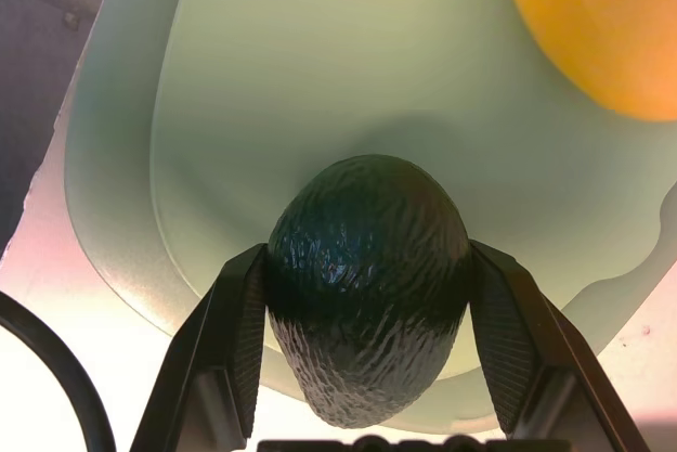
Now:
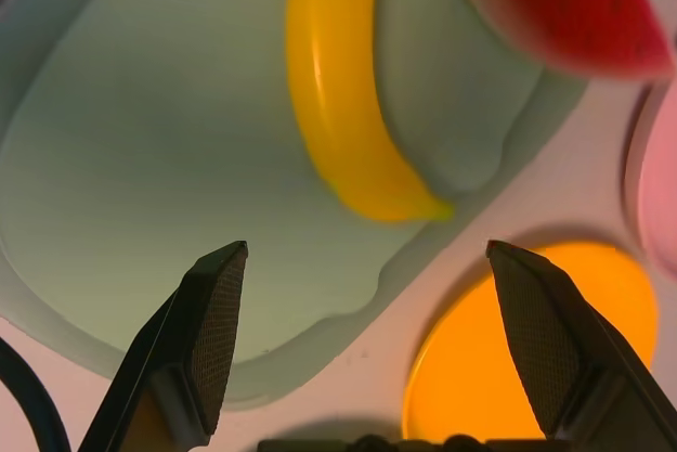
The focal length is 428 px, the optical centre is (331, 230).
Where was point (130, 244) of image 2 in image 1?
hidden
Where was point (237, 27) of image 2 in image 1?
out of view
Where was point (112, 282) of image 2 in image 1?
hidden
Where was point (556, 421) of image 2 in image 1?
on the gripper
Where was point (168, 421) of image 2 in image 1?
on the gripper
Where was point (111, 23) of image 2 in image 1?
out of view
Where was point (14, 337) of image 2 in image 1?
hidden
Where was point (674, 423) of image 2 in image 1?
on the gripper
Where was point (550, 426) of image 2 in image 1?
on the gripper
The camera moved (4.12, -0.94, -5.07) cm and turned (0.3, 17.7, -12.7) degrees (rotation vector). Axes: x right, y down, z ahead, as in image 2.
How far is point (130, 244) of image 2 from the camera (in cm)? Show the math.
Same point in image 1: hidden, so can't triangulate
Depth by eye ≈ 20.0 cm
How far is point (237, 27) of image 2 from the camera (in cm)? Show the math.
Same point in image 1: out of view, so can't triangulate
Depth by eye ≈ 18.1 cm
